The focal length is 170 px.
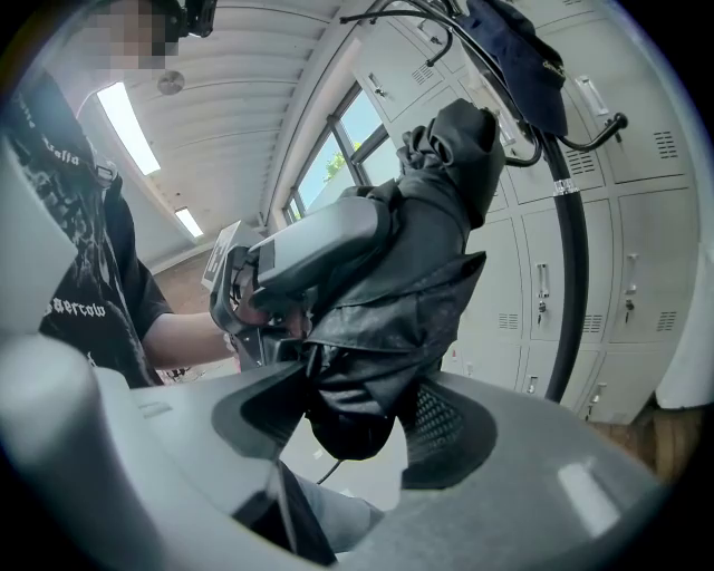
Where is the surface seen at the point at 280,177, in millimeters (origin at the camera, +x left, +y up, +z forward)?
(1305, 1826, 2524)

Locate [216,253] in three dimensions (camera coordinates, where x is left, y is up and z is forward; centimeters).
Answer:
(13.6, 2.8, 13.7)

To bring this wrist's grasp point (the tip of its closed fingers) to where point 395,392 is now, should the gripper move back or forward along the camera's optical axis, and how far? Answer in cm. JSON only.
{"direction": "back", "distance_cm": 4.2}

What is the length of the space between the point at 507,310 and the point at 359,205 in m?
0.641

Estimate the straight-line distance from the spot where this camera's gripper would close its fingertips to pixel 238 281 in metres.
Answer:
0.115

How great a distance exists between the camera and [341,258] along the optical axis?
3.66 inches

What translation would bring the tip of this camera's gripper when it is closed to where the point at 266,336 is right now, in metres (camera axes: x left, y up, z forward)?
(0.065, 0.009, 0.018)

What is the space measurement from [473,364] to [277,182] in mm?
3579

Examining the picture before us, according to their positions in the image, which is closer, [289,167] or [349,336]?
[349,336]

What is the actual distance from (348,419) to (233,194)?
386.6 cm

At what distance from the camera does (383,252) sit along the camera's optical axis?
9.4 centimetres

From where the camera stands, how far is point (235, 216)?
346.2 centimetres

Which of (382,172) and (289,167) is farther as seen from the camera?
(289,167)

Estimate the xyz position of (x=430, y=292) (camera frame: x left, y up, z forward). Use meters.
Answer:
(-0.032, -0.004, 0.070)

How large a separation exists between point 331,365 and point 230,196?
3.881 m

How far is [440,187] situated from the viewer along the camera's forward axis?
0.095 m

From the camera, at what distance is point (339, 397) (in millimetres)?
68

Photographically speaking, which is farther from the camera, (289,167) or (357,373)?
(289,167)

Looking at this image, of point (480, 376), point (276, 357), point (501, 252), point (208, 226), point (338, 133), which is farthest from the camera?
point (208, 226)

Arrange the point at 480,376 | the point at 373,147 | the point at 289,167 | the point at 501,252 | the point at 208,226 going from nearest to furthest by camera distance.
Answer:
1. the point at 501,252
2. the point at 480,376
3. the point at 373,147
4. the point at 289,167
5. the point at 208,226

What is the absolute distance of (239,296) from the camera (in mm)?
135

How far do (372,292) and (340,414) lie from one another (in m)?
0.062

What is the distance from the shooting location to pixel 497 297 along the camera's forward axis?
470 mm

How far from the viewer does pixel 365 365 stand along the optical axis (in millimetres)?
69

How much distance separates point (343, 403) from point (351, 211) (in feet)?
0.316

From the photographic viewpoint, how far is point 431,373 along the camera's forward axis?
6.7 centimetres

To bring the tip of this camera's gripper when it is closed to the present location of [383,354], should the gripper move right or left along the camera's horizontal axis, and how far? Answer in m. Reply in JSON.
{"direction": "right", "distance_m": 0.019}
